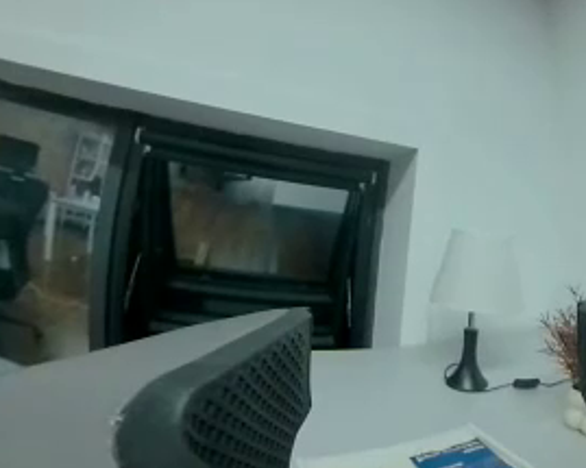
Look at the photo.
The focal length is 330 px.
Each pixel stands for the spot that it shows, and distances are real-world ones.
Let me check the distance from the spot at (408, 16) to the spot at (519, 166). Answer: approx 0.670 m
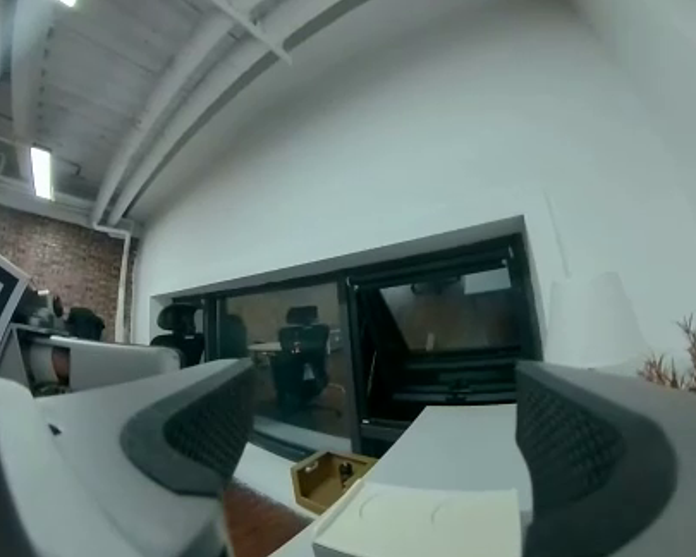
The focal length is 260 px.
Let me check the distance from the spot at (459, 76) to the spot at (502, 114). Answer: approx 0.291 m
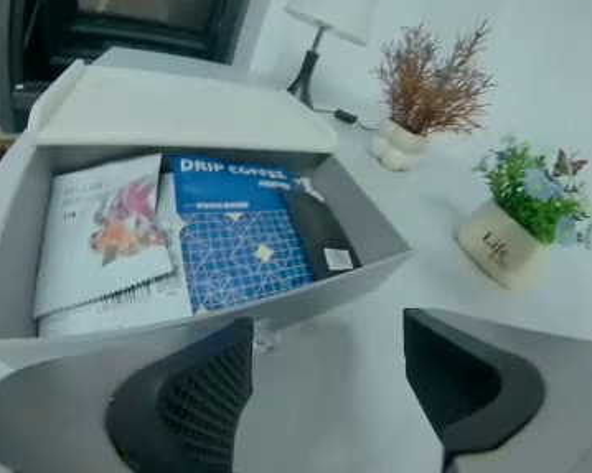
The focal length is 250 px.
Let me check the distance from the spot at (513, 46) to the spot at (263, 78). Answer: approx 0.926 m
